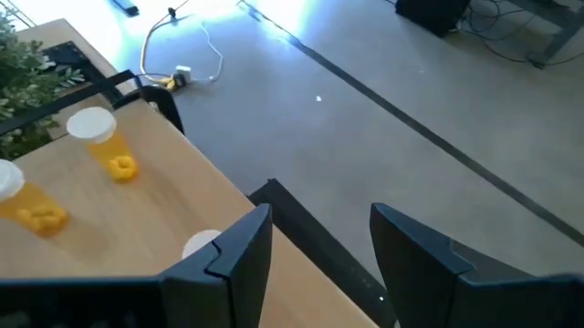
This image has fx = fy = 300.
How far is the point at <446, 185> from the point at <527, 37>? [m] Answer: 1.85
How far from the point at <142, 102> is the point at <328, 142>? [m] Answer: 1.32
Estimate how far from the lens the point at <423, 194> is. [m] Answer: 1.45
Tell me the distance between the camera and the point at <336, 213>. [m] Answer: 1.34
How much distance separates the camera from the point at <446, 185>? [m] Answer: 1.50
How much distance separates the camera from the point at <527, 37>? [m] Answer: 2.40
